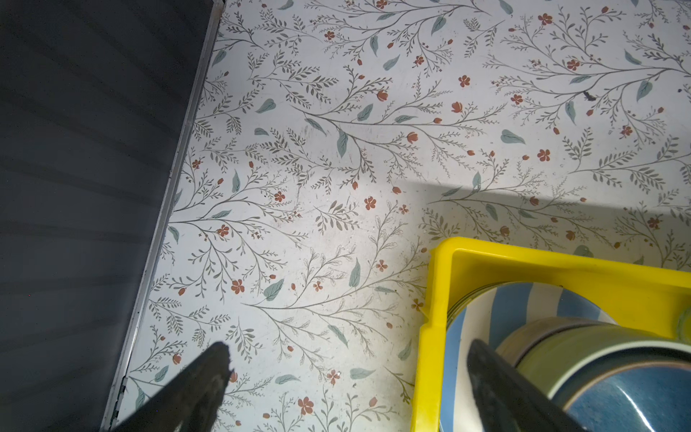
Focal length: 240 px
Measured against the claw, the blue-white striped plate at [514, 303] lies right.
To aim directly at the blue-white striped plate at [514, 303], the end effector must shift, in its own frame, down.
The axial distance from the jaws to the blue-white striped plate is 125 millimetres.
